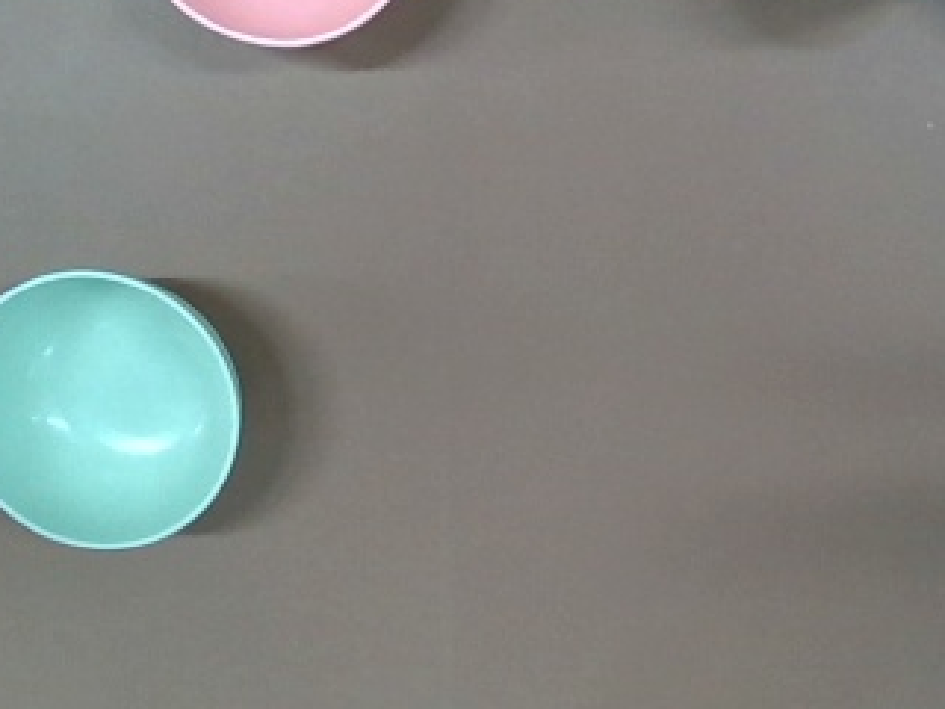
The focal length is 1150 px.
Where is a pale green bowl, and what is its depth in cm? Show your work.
Location: (95, 406)
Edge pixels: (95, 273), (95, 547)
Span in the image = 547 - 273 = 274 px
Physical span ≈ 13.3 cm
Depth = focal length · physical span / span in the image = 1150 · 13.3 / 274 = 55.8 cm
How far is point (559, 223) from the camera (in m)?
0.573
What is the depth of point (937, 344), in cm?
58.6
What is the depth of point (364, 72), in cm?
55.8
